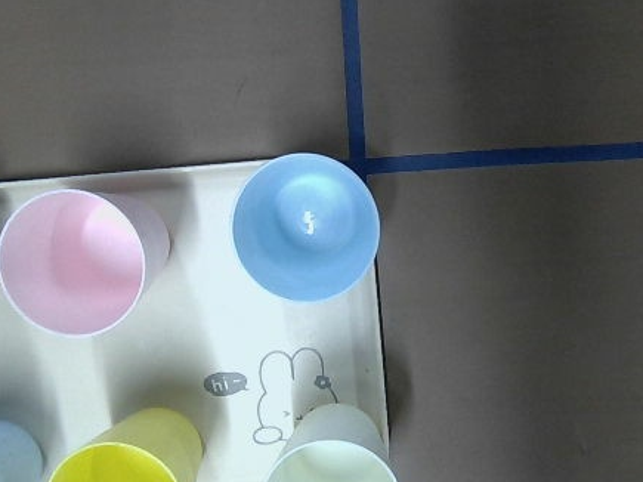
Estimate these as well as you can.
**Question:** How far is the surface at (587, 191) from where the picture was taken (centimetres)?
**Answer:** 42.0 centimetres.

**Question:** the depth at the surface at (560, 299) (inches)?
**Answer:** 17.0 inches.

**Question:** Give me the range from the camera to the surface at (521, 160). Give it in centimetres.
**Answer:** 42.0 centimetres.

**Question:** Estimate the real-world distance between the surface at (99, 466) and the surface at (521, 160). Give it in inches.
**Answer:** 12.6 inches.

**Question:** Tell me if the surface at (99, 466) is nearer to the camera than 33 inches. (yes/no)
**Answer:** Yes.

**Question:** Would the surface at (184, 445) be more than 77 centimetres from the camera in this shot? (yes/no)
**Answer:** No.

